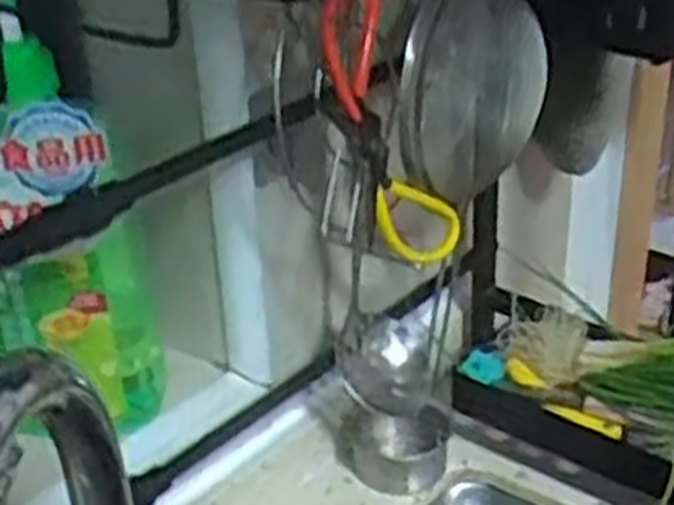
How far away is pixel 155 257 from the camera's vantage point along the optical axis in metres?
0.72

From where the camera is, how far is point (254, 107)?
2.268 ft

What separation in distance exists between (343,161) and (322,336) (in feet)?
0.58

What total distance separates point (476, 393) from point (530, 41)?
0.24 metres

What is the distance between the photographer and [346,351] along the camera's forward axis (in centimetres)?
76.0

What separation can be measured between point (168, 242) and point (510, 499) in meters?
0.30

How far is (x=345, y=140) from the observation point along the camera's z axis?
2.178ft

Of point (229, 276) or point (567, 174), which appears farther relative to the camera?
point (567, 174)

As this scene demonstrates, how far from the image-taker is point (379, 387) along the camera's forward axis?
2.514ft

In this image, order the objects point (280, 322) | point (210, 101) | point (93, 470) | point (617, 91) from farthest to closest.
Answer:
point (617, 91) → point (280, 322) → point (210, 101) → point (93, 470)

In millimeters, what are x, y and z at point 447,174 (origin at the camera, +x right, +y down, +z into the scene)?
(75, -52, 801)

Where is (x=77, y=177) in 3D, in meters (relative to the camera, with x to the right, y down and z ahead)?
(-0.131, -0.037, 0.625)

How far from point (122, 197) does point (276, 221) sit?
0.562ft

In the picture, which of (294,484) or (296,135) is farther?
(294,484)

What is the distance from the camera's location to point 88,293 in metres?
0.65

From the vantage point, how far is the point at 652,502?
752mm

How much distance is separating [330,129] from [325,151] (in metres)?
0.02

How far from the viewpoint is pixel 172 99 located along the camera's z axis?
67.7 cm

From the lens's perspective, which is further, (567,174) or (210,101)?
(567,174)

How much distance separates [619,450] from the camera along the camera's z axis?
0.75 metres

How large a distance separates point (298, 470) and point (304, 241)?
164 mm

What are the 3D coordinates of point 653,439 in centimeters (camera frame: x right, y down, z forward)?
(20.3, 11.9, 73.8)

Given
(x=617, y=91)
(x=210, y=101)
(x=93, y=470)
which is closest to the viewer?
(x=93, y=470)
